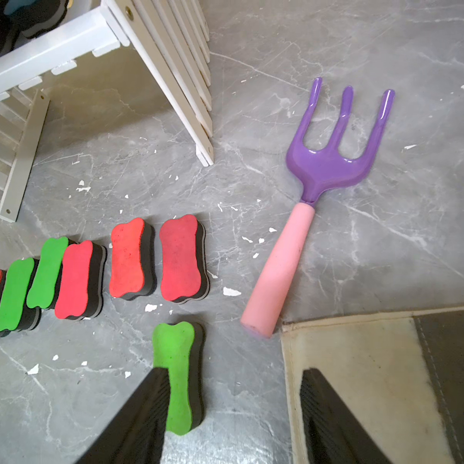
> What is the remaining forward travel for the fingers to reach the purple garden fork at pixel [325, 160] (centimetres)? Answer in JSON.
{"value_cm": 16.8}
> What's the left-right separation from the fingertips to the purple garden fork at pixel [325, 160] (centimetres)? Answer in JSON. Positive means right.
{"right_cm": 8.2}
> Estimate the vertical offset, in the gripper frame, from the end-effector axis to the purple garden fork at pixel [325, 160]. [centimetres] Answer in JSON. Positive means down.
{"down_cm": -4.0}
